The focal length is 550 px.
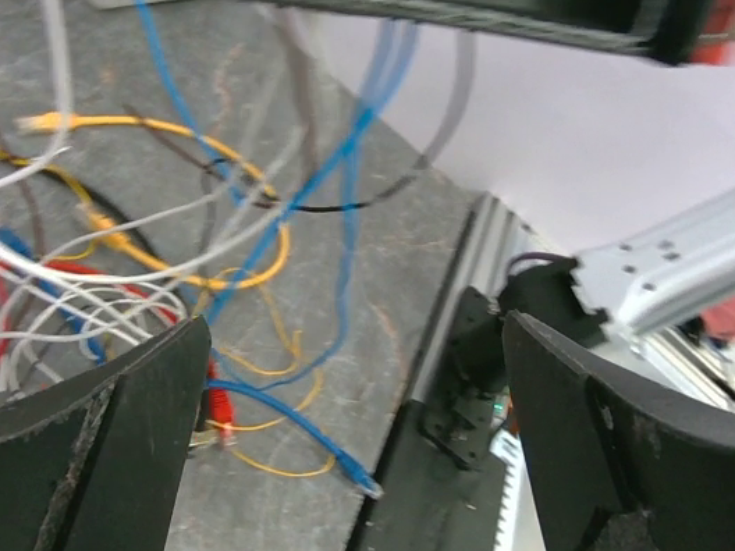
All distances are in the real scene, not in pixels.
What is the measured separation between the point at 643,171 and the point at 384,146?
31.8 cm

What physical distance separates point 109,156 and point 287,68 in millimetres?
280

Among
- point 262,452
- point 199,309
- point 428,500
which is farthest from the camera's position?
point 428,500

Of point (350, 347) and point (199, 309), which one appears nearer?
point (199, 309)

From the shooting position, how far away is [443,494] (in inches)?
17.23

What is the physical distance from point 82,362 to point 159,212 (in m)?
0.137

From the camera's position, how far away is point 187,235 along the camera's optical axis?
426 mm

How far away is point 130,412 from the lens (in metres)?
0.098

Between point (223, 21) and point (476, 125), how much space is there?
33.0cm

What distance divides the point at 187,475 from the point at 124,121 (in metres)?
0.288

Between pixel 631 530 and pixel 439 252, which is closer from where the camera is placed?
pixel 631 530

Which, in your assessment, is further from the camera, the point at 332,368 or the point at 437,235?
the point at 437,235

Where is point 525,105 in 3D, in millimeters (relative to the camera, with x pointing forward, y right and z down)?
(659, 192, -208)

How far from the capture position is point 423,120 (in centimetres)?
70.9

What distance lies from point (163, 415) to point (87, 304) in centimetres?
27.3

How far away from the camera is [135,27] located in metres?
0.515

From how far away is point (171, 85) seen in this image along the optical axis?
19.78 inches

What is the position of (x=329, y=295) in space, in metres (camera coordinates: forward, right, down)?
(0.481, -0.034, 0.018)

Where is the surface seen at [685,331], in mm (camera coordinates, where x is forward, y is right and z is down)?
(902, 525, 93)

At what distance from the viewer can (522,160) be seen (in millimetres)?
702

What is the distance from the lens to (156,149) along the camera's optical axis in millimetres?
453

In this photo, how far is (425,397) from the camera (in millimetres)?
477

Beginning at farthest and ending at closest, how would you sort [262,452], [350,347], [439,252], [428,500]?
[439,252] > [350,347] > [428,500] > [262,452]
